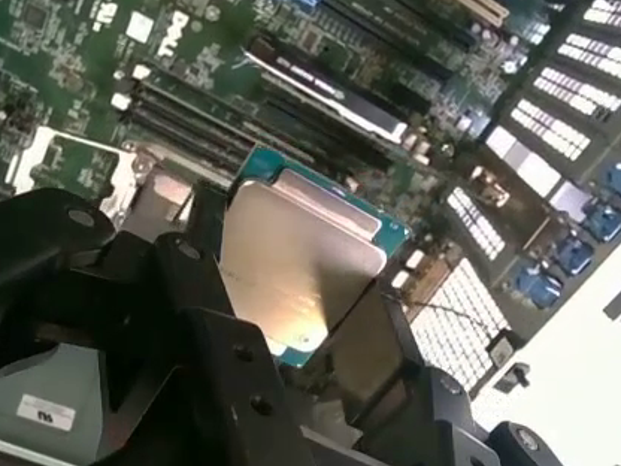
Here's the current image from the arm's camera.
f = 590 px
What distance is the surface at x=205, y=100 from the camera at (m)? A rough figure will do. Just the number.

0.36

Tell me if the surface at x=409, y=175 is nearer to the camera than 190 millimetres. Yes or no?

No

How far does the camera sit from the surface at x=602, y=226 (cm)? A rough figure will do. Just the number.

27

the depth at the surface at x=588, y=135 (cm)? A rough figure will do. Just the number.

29

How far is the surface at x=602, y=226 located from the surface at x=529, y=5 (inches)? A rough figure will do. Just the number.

6

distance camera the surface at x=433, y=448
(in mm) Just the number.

93

